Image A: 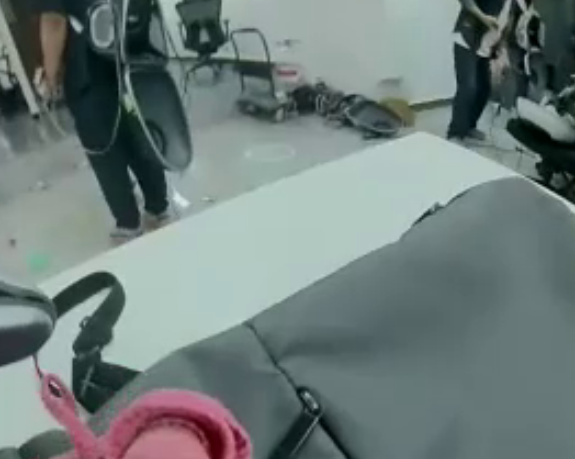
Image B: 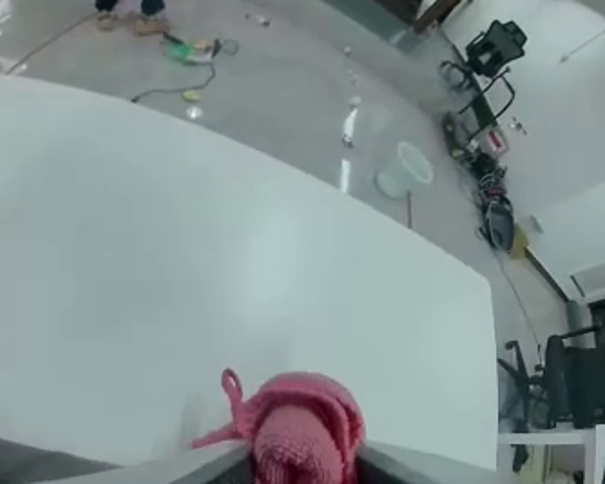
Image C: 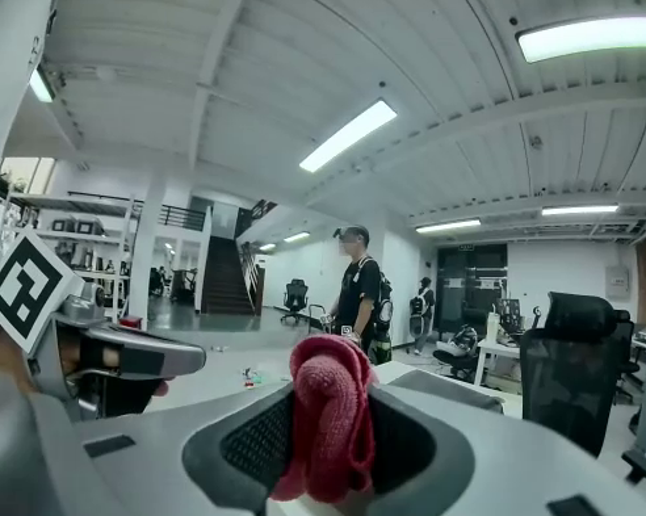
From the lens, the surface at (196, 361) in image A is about 0.14 metres away.
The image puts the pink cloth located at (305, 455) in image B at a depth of 0.06 metres.
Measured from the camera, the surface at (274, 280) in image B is 0.22 metres away.
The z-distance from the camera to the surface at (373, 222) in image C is 3.97 metres.
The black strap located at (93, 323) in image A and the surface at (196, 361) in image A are 0.16 metres apart.
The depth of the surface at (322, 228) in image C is 5.20 metres.
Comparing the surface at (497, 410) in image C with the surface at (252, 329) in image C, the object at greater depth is the surface at (252, 329) in image C.
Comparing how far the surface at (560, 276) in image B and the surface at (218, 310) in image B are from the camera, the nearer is the surface at (218, 310) in image B.
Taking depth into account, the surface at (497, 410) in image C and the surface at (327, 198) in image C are 3.89 metres apart.
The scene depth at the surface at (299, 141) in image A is 2.78 metres.
